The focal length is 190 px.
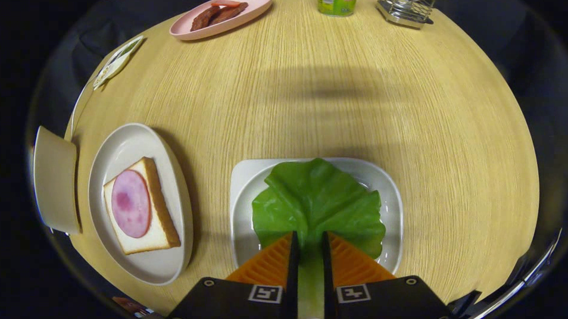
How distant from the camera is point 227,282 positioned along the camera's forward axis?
7.4cm

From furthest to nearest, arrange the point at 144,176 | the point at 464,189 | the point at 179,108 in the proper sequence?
1. the point at 179,108
2. the point at 144,176
3. the point at 464,189

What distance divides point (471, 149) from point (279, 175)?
20.1 centimetres

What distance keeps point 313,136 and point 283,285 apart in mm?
138

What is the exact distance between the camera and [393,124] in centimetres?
16.0

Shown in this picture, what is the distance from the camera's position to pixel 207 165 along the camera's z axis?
7.29 inches

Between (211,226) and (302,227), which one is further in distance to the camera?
(211,226)

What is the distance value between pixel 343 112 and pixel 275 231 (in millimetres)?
135

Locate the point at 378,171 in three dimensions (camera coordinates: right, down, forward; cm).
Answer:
(7.7, 1.2, 14.7)

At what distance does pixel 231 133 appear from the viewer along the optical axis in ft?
0.623

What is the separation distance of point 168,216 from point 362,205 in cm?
18.1

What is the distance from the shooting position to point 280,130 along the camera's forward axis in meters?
0.182

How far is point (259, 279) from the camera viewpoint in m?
0.084

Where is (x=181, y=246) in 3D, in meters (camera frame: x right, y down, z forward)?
(-0.106, 0.098, 0.157)

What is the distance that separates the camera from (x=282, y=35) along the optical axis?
0.220 m

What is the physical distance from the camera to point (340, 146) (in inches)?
6.51

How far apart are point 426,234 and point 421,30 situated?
0.350m

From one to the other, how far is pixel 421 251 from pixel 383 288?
0.109 meters

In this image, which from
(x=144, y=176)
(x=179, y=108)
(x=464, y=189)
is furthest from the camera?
(x=179, y=108)

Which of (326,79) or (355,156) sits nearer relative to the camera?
(355,156)

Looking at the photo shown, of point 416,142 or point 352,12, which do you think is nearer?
point 416,142

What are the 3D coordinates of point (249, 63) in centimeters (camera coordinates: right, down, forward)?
(-4.6, -13.3, 21.2)

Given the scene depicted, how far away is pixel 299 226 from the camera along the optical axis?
13.9 centimetres
